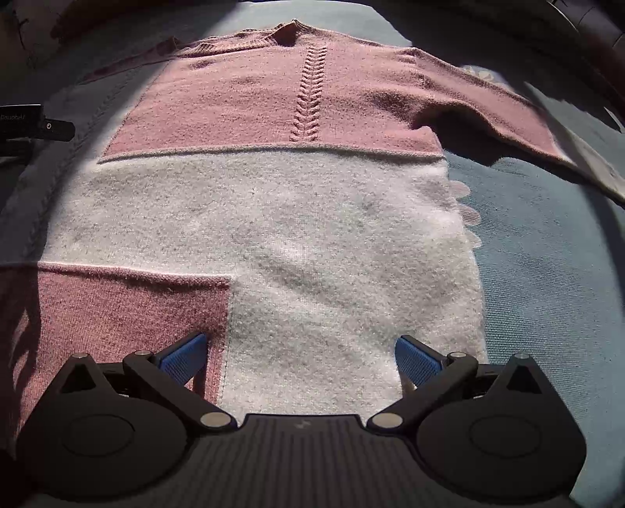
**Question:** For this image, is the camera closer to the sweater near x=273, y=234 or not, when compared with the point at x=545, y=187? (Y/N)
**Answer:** Y.

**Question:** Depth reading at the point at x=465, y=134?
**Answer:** Maybe 22.6 centimeters.

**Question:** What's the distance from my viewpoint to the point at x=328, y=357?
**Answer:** I'd say 14.2 centimeters.

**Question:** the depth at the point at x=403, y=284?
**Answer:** That's 15.8 centimeters.

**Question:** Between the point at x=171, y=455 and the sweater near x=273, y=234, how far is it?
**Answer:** Around 13.9 centimeters.

